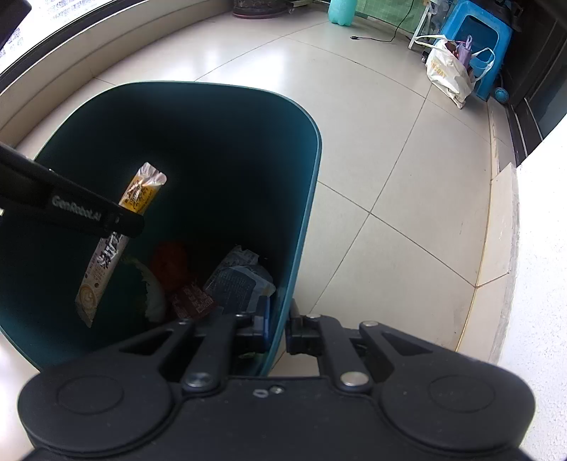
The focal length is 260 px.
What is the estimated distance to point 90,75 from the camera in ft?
2.159

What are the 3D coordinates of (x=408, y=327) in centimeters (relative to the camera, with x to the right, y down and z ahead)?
(21.8, 14.5, 39.9)

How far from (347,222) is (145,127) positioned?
373mm

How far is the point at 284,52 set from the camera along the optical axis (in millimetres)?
757

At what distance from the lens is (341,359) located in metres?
0.066

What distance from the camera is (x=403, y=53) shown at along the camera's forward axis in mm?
898

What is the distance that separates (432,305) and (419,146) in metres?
0.418

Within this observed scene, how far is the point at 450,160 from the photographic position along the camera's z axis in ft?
1.935

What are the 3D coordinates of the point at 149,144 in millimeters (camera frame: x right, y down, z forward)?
(-135, -100, 232)

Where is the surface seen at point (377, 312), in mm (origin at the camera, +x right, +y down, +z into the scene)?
(159, 117, 408)

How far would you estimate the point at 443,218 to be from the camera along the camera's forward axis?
502mm

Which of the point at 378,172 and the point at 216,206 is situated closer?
the point at 216,206

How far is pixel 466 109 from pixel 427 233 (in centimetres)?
71.2

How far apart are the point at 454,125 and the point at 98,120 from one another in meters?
0.935

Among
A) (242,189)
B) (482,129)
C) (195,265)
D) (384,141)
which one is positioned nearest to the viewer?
(242,189)

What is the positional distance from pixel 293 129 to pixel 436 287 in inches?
16.58

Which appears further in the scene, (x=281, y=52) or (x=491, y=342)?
(x=281, y=52)

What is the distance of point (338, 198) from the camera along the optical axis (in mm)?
497

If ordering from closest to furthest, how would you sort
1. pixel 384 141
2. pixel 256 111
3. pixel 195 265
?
pixel 256 111, pixel 195 265, pixel 384 141

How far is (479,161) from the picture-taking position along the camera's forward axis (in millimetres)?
611

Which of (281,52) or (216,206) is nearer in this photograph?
(216,206)

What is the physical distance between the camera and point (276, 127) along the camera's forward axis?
183mm

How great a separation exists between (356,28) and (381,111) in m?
0.808
